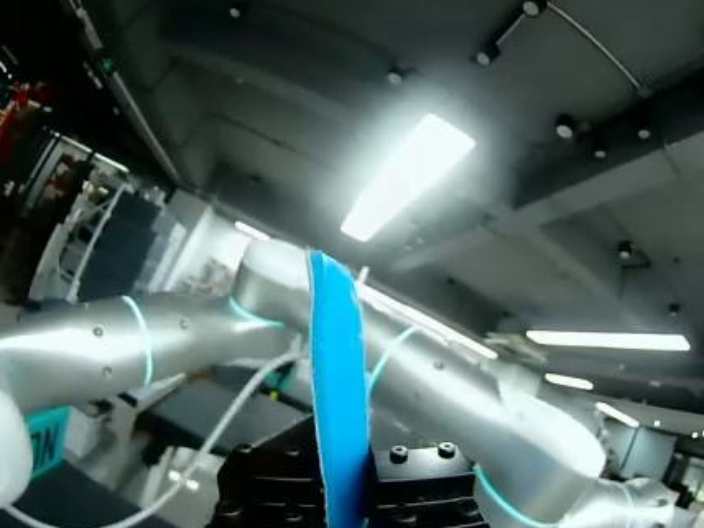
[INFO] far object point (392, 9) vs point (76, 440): point (392, 9)
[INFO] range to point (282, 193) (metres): 4.74
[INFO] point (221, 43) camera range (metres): 2.55
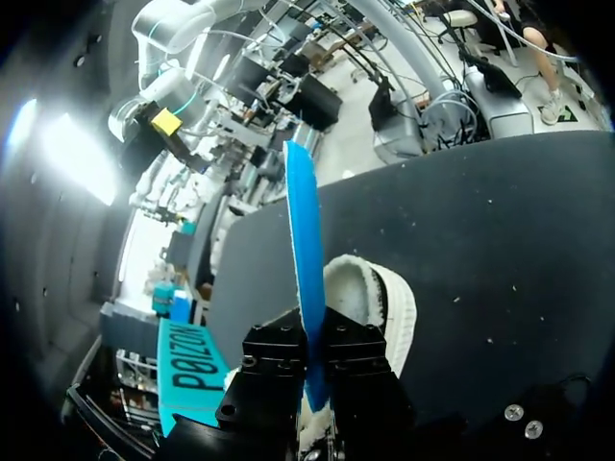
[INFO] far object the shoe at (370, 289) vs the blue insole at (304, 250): shoe
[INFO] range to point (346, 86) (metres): 2.02
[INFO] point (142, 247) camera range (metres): 3.41
